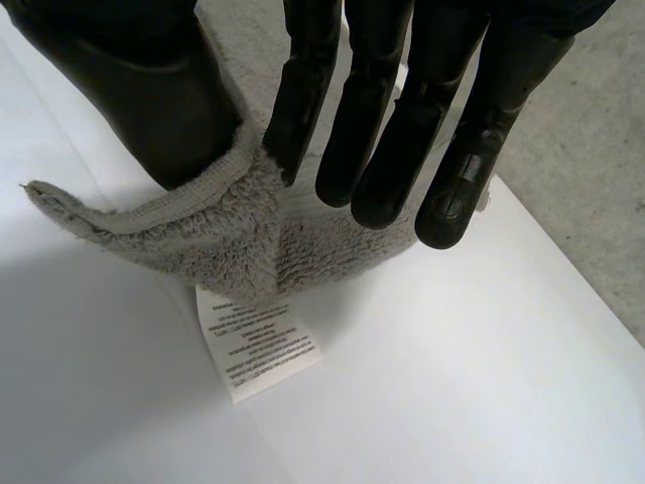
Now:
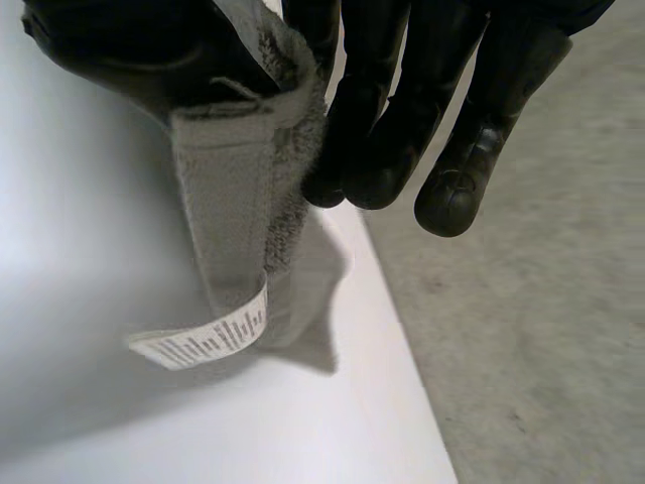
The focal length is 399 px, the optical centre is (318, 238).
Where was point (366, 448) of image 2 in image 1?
[518, 276]
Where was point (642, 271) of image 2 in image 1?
out of view
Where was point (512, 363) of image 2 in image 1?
[627, 153]
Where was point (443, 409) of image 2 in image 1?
[560, 229]
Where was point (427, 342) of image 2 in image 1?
[522, 169]
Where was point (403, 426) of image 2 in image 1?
[534, 252]
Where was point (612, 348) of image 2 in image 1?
out of view
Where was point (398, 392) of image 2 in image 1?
[516, 223]
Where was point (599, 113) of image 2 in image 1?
out of view
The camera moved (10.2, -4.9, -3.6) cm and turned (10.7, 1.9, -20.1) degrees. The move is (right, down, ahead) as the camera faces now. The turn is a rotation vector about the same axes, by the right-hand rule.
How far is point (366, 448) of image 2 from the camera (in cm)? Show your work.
Match in image 1: (518, 276)
Lens distortion: small
Without the rotation = (518, 276) rotated by (-10.7, -1.9, 20.1) degrees = (473, 419)
Disparity in x = 473 - 366 = 107 px
Pixels from centre = 473 - 318 = 155 px
Depth = (focal length · move right - pixels from centre · move ahead) / disparity = (399 · 10.2 - 155 · (-3.6)) / 107 = (4069.8 - (-558)) / 107 = 4627.8 / 107 = 43.3 cm
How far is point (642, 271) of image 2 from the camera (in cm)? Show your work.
Match in image 1: out of view, so can't triangulate
Depth ≈ 46.8 cm
